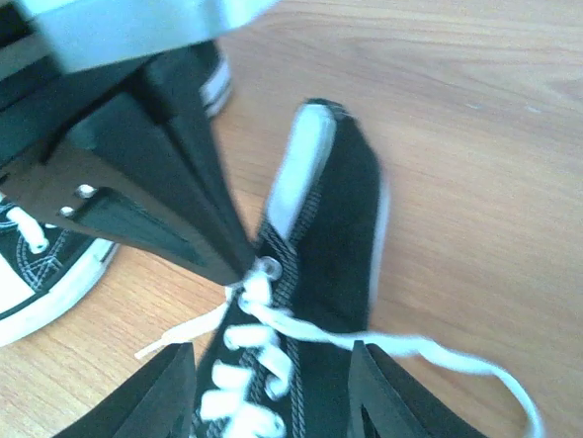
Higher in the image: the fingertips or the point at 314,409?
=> The fingertips.
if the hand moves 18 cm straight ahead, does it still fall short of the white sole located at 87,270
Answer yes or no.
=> No.
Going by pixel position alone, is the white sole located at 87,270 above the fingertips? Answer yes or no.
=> Yes.
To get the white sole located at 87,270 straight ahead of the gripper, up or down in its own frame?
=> Down.
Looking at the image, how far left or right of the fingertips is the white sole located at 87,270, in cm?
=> Left by 11.3 cm.
